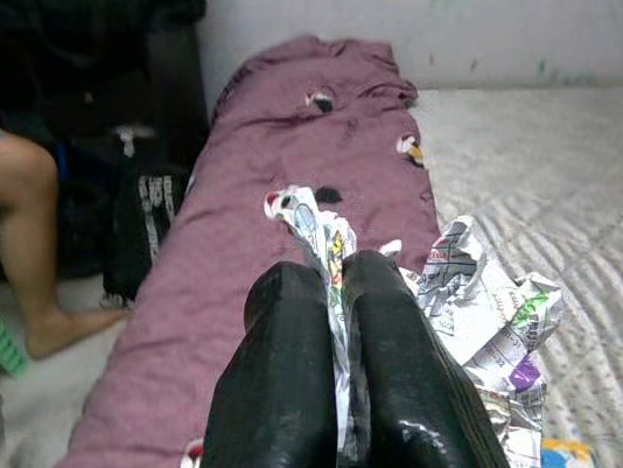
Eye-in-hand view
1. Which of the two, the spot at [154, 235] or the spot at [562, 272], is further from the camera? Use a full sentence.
For the spot at [154, 235] versus the spot at [562, 272], the deeper object is the spot at [154, 235].
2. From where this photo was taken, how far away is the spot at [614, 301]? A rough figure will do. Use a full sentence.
The range from the camera to the spot at [614, 301] is 63 cm.
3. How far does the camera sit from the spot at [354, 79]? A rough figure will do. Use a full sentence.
The range from the camera to the spot at [354, 79] is 119 cm.
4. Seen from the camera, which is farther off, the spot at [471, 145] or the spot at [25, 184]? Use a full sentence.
Of the spot at [471, 145] and the spot at [25, 184], the one farther from the camera is the spot at [471, 145].
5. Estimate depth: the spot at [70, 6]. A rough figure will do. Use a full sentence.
The spot at [70, 6] has a depth from the camera of 92 cm.
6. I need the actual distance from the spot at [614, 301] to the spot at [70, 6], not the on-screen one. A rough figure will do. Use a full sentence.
The vector from the spot at [614, 301] to the spot at [70, 6] has a length of 105 cm.
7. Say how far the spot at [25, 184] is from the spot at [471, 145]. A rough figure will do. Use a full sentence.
distance from the spot at [25, 184] to the spot at [471, 145] is roughly 89 cm
